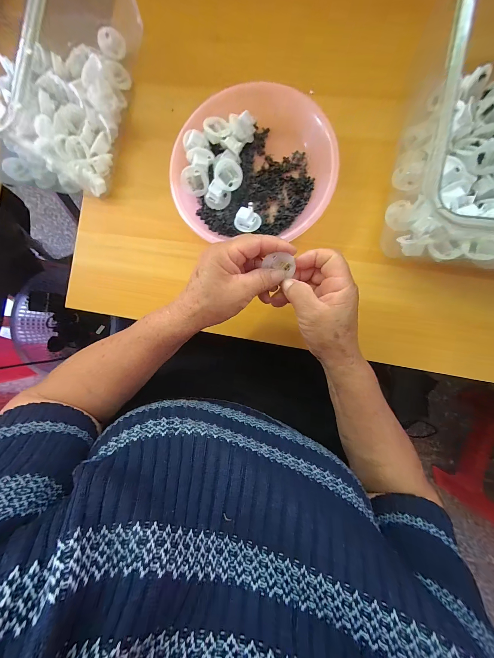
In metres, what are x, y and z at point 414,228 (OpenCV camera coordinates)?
(0.183, -0.110, 0.265)

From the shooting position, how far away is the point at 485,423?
0.67 meters

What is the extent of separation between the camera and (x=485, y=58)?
0.33 meters

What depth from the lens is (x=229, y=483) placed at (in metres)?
0.15

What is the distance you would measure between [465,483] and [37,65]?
4.211 ft

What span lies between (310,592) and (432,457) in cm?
93.6

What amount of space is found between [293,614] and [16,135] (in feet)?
1.82

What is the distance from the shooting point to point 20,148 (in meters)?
0.33

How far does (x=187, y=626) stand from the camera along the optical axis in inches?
4.59

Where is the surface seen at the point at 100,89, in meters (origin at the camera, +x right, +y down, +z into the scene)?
(-0.179, -0.292, 0.296)

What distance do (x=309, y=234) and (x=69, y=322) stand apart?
66.7 centimetres

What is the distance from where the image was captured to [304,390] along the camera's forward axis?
47.6 cm

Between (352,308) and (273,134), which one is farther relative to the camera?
(273,134)

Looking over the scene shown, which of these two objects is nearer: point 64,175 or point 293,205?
point 293,205

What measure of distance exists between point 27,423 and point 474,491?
1025 millimetres

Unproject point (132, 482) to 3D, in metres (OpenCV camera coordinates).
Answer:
(-0.065, 0.087, 0.137)

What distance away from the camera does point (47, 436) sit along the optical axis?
0.18 meters

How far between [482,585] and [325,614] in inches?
49.19

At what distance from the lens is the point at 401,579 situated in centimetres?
12.7

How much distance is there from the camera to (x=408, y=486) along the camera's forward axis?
23.7cm

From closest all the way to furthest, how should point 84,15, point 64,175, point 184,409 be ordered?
point 184,409 → point 64,175 → point 84,15

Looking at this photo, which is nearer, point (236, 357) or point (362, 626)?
point (362, 626)

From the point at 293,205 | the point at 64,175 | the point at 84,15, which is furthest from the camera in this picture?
the point at 84,15
